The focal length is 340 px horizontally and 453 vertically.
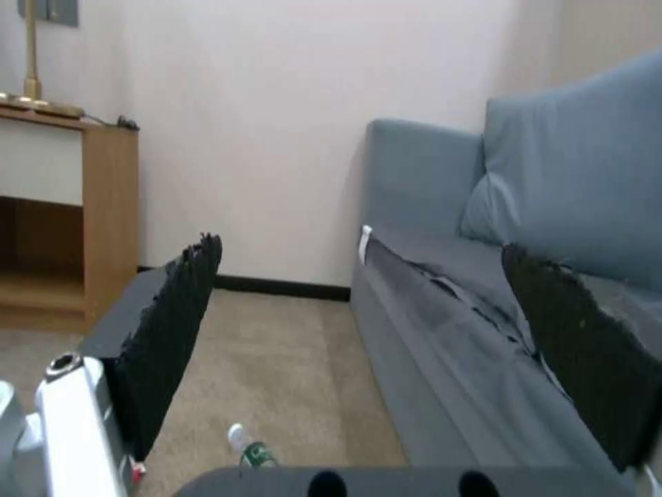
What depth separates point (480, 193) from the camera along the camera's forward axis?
1170mm

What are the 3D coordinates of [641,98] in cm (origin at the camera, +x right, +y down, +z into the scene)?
(74.2, -27.2, 79.4)

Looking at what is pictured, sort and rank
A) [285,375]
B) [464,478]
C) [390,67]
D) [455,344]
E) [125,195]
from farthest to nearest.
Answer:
[390,67]
[125,195]
[285,375]
[455,344]
[464,478]

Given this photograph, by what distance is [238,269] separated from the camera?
1.354 metres

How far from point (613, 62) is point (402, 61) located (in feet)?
2.312

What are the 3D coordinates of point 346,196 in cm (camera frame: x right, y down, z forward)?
(6.2, -16.5, 137.2)

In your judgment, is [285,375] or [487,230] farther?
[487,230]

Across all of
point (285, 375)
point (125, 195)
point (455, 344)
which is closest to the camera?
point (455, 344)

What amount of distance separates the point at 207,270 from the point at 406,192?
1.166m

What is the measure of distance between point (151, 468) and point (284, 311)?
2.239 feet

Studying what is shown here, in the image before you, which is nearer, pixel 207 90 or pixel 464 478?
pixel 464 478

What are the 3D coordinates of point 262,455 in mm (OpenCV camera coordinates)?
(-120, 267, 577)

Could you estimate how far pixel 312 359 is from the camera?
1016mm

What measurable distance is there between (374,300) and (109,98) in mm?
1088

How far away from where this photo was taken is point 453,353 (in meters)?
0.487

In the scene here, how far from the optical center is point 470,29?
1.335 metres

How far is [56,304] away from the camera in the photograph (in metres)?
0.906

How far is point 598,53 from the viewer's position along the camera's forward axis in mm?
1176

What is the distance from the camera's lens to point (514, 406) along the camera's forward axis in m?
0.361

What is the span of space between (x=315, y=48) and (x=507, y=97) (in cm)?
71.7

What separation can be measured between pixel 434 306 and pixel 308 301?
86.0 centimetres

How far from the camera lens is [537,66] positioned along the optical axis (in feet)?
4.573
